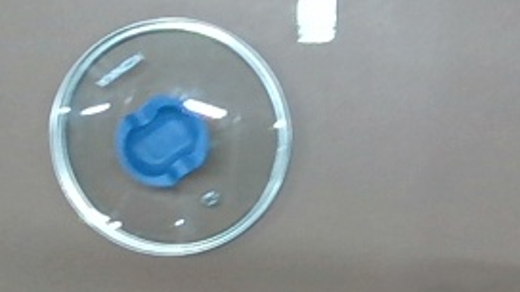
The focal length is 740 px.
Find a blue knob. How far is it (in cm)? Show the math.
Pixel: (161, 138)
Opposite edges: (125, 167), (199, 116)
Size in the image = √((199 - 125)² + (167 - 116)²) = 90 px
Physical size ≈ 6.0 cm
Depth = focal length × physical size / size in the image = 740 × 6.0 / 90 = 49.3 cm
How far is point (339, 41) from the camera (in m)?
0.540
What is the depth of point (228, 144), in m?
0.547
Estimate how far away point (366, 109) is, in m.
0.545
